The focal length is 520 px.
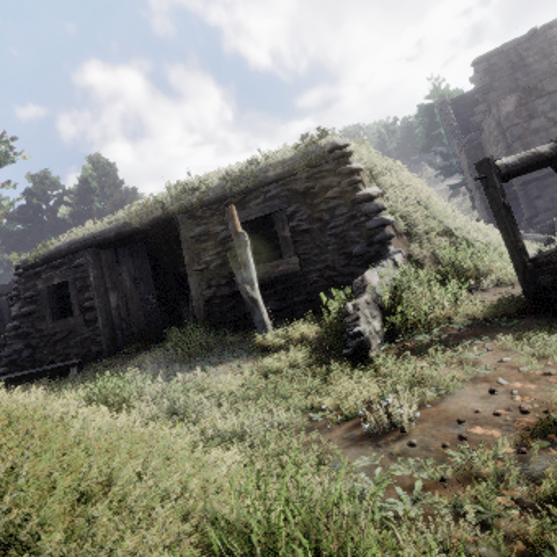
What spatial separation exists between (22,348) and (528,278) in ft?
35.9

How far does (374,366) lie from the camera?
573 cm

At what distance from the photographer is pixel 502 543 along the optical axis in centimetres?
278

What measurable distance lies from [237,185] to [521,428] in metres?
7.07

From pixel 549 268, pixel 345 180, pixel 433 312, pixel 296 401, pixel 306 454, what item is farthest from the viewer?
pixel 345 180

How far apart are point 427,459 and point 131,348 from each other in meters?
8.37

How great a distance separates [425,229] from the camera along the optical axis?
9863 millimetres

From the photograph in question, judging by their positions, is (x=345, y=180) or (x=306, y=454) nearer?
(x=306, y=454)

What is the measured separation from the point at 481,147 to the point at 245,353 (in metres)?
25.2

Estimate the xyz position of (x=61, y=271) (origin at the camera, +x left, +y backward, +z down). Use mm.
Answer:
(5199, -11921, -146)

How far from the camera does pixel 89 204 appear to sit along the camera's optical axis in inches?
1906

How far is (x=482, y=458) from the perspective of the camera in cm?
342

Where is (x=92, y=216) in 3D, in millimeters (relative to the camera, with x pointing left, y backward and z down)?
(17885, -48392, -5854)

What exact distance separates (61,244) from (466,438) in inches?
414

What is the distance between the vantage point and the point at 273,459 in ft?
13.2

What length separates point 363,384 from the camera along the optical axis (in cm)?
520

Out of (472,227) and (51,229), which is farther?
(51,229)

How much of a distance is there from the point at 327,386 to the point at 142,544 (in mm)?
3414

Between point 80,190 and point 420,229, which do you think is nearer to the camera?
point 420,229

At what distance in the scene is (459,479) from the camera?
134 inches

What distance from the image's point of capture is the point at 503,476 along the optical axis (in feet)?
10.9

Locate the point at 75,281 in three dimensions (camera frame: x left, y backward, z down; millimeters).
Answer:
(4769, -11748, 87)

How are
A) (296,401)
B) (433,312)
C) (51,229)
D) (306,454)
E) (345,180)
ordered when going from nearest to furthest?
1. (306,454)
2. (296,401)
3. (433,312)
4. (345,180)
5. (51,229)
